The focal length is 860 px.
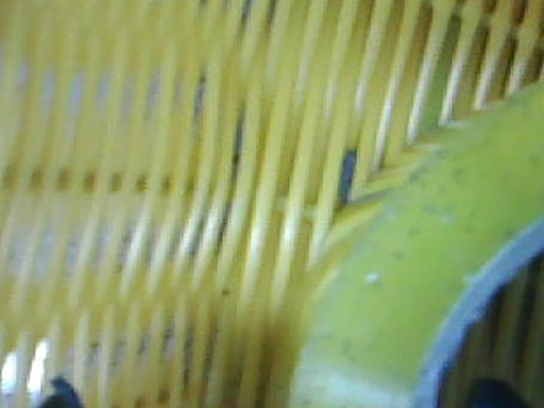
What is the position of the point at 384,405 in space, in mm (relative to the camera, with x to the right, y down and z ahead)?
(14, 26, 111)

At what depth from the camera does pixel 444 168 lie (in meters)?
0.111

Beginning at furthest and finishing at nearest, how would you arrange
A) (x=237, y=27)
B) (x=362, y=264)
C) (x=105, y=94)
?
(x=237, y=27)
(x=105, y=94)
(x=362, y=264)

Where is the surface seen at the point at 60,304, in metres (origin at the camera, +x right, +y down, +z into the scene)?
(-0.033, 0.016, 0.133)

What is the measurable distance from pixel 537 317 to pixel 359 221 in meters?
0.044

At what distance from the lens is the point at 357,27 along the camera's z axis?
16.4 cm

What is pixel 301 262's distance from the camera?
16.3 cm

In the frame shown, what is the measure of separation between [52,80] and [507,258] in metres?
0.068

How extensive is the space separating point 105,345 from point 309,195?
0.157ft

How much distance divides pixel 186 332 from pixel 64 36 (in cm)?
5.9

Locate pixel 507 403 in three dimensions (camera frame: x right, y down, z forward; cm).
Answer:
(2.8, 2.4, 10.4)

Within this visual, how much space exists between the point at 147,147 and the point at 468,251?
5.9 cm

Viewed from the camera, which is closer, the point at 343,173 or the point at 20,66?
the point at 20,66

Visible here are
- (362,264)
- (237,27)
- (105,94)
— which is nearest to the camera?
(362,264)

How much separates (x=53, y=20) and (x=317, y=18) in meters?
0.057

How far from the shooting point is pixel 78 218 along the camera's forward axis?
13.4 cm

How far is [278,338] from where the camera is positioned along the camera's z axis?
0.163 meters

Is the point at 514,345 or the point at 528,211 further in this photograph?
the point at 514,345

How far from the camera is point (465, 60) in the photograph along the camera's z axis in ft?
0.539

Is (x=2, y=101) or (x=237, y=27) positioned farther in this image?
(x=237, y=27)

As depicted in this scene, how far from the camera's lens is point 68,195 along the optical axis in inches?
5.17

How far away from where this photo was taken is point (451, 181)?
11.1 cm

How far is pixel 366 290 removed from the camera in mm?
111
